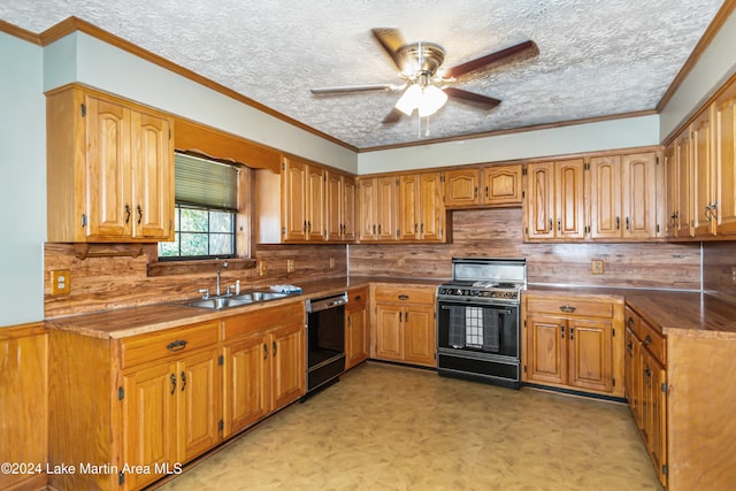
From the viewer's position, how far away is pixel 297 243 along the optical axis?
151 inches

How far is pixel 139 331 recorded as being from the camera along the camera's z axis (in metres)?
2.05

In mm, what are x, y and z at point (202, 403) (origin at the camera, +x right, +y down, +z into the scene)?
(-1006, 960, 2436)

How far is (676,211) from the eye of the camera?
303 cm

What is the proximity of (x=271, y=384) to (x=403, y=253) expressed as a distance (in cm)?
243

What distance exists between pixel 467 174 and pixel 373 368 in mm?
2320

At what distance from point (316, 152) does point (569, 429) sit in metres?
3.27

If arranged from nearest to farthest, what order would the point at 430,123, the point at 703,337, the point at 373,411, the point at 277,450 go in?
1. the point at 703,337
2. the point at 277,450
3. the point at 373,411
4. the point at 430,123

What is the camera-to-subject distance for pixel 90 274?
8.02 ft

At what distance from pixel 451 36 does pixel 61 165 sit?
2275mm

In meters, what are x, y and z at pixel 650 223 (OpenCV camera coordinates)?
(2.47, -0.19, 3.50)

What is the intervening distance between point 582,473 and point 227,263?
9.48 ft

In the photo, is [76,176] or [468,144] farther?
[468,144]

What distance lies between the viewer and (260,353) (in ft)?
9.45

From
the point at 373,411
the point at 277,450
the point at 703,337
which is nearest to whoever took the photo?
the point at 703,337

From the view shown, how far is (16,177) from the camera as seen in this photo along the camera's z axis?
7.14 ft

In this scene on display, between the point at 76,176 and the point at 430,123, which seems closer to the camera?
the point at 76,176

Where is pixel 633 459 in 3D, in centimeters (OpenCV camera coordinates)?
(166, 134, 251)

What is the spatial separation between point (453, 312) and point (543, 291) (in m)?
0.85

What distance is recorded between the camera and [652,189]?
138 inches

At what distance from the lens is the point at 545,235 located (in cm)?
388

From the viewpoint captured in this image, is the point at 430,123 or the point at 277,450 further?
the point at 430,123

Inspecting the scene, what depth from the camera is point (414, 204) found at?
4.53 metres
